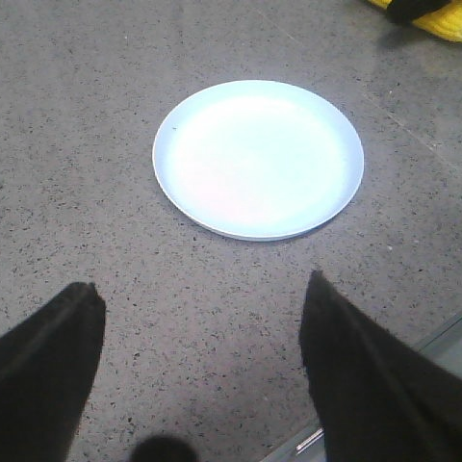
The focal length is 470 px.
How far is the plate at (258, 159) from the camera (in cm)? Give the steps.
True span ≈ 18.1 cm
Edge pixels: (153, 160), (363, 160)
Apparent span = 363 - 153 = 210 px
Distance = focal length × true span / apparent span = 470 × 18.1 / 210 = 40.5 cm
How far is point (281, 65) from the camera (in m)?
0.510
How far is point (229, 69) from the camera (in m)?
0.508
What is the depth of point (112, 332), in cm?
34.0
